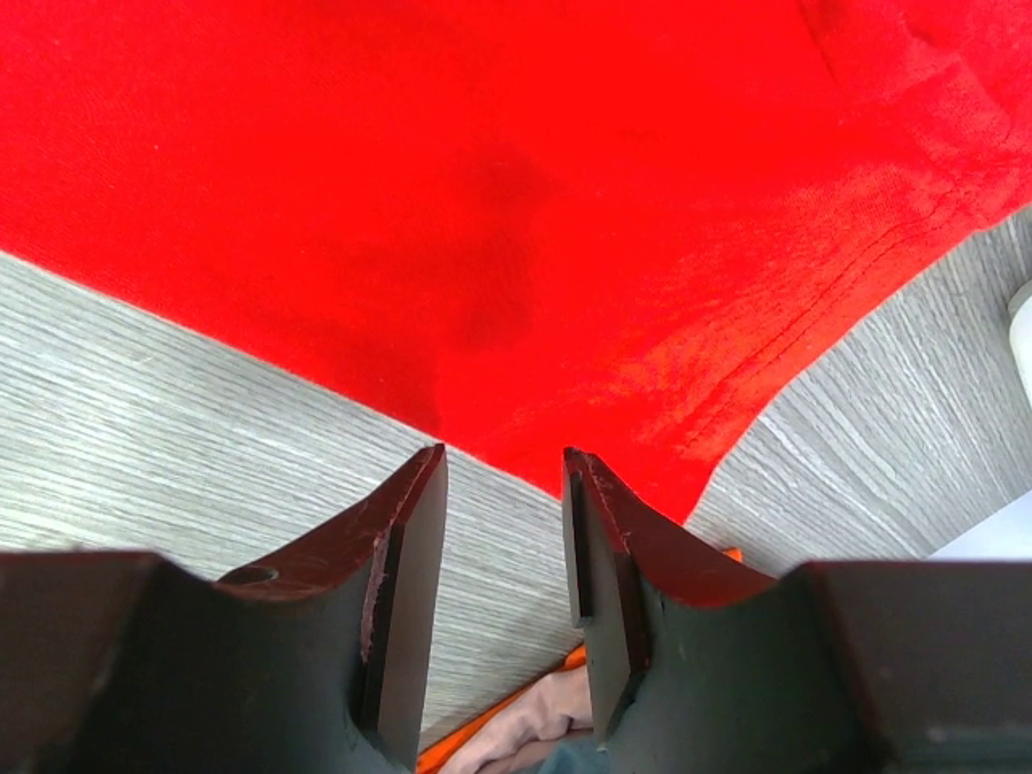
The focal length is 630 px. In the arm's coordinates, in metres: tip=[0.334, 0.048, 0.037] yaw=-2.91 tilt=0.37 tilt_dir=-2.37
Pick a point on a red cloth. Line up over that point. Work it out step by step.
Red cloth: pixel (536, 226)
Where the gripper would land: (482, 405)
Offset right in the picture ≈ 0.014 m
Offset up in the picture ≈ 0.049 m
Picture right, in the arm's axes = (cos(yaw), sin(yaw)) = (cos(-2.91), sin(-2.91)) = (-0.973, -0.230)
Picture up, in the arm's axes = (-sin(yaw), cos(yaw)) = (0.230, -0.973)
Move = offset right × picture right + offset up × picture up = 0.014 × (-0.973, -0.230) + 0.049 × (0.230, -0.973) = (-0.002, -0.051) m
Target = tip + move = (0.334, 0.048) + (-0.002, -0.051) = (0.332, -0.003) m
Distance to move = √((-0.002)² + (-0.051)²) = 0.051 m
Lined up before moving (within 0.02 m)? 0.051 ≥ 0.02, so no
